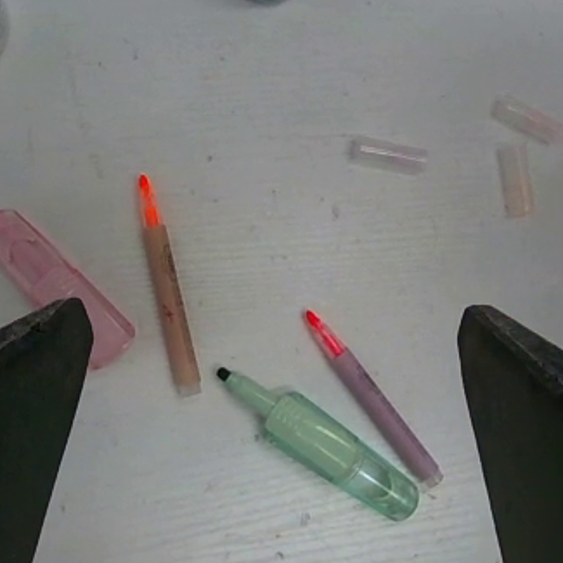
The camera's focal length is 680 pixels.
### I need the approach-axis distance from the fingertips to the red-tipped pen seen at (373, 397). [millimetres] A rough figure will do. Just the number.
70

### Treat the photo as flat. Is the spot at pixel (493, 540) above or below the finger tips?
below

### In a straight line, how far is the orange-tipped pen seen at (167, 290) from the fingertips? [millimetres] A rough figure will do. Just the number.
176

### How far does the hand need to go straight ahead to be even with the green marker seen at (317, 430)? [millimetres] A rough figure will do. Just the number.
52

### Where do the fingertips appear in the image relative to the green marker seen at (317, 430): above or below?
above

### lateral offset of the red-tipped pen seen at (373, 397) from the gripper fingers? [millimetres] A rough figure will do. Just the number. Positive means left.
-43

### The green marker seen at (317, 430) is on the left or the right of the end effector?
right

